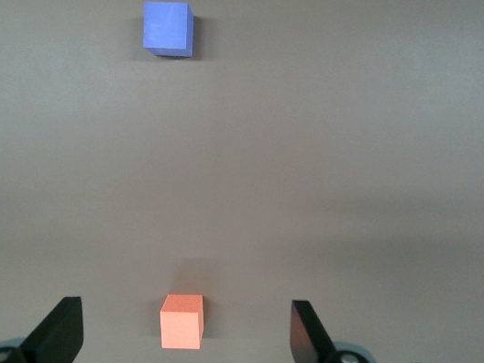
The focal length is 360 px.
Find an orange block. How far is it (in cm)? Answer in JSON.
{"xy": [182, 321], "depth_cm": 55.3}
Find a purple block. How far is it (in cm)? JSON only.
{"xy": [167, 27], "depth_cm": 47.8}
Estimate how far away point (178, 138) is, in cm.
56.4
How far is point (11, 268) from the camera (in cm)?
62.5
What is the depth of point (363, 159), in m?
0.547
